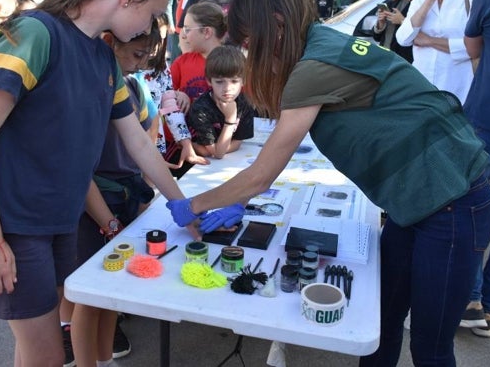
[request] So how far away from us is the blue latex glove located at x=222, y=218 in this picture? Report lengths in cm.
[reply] Somewhere near 301.6 centimetres.
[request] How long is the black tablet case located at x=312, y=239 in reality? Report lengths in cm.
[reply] I'd guess 19.5 centimetres.
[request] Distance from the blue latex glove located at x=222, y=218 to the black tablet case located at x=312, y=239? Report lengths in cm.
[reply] approx 36.4 centimetres
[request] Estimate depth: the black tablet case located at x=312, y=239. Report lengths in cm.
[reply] Somewhere near 294.3 centimetres.
